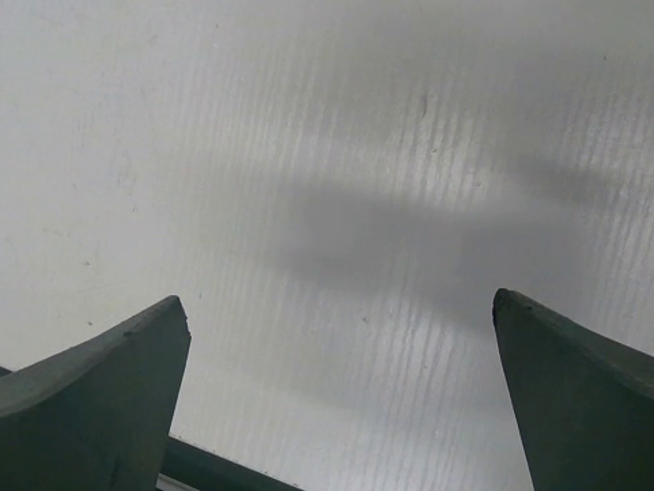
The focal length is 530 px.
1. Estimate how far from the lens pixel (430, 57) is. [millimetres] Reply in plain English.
In camera coordinates, pixel (430, 57) has a depth of 188 millimetres.
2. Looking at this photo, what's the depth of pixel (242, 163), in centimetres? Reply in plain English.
Measured from the camera, pixel (242, 163) is 21.7 centimetres away.
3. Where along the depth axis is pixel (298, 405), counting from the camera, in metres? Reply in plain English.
The distance from the camera to pixel (298, 405) is 0.225 metres.
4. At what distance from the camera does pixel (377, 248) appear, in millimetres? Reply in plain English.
The depth of pixel (377, 248) is 203 millimetres.
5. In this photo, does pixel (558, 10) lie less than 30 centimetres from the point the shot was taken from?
yes
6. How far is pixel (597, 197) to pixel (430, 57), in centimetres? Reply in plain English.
distance from pixel (597, 197) to pixel (430, 57) is roughly 7.5 centimetres
